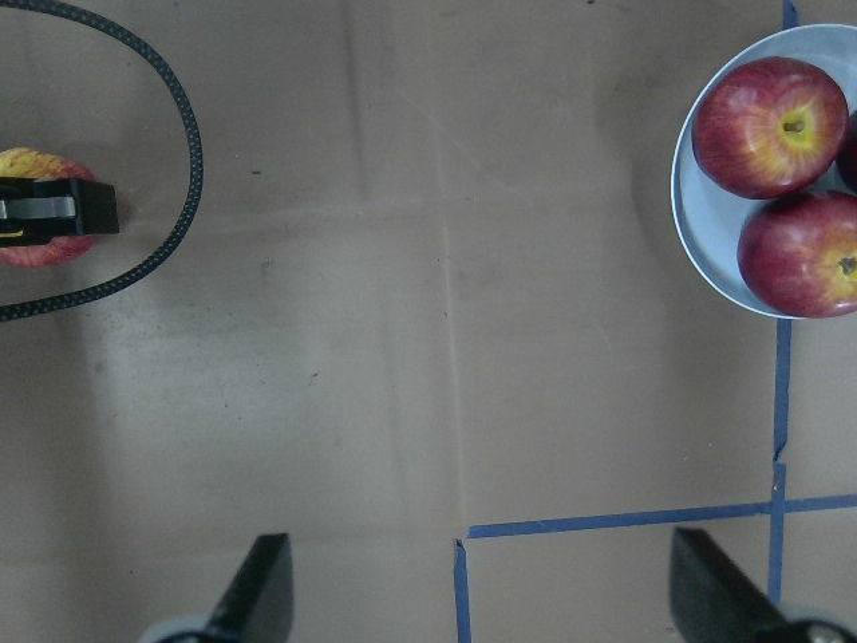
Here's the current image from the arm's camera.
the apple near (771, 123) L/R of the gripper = right
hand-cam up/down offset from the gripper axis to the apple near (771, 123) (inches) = up 6
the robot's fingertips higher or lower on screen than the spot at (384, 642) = higher
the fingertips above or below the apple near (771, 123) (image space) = below
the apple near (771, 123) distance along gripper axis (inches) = 8
